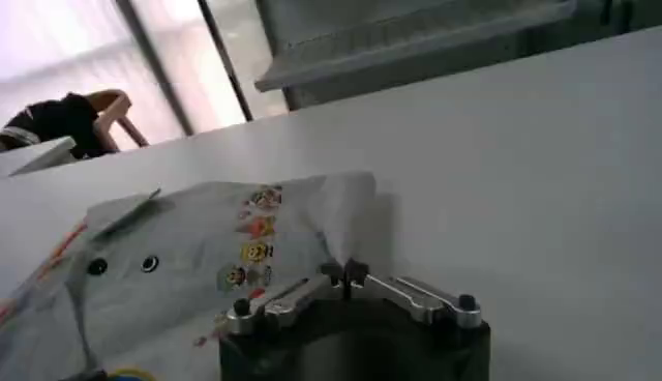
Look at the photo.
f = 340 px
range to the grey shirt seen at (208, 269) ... 10.1 inches.
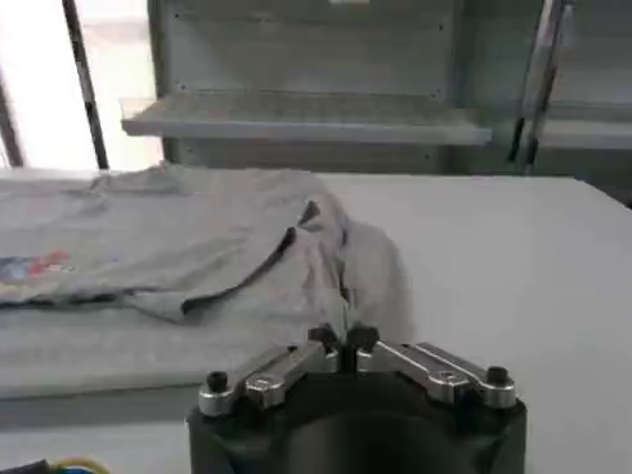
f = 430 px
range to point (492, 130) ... 41.5 inches.
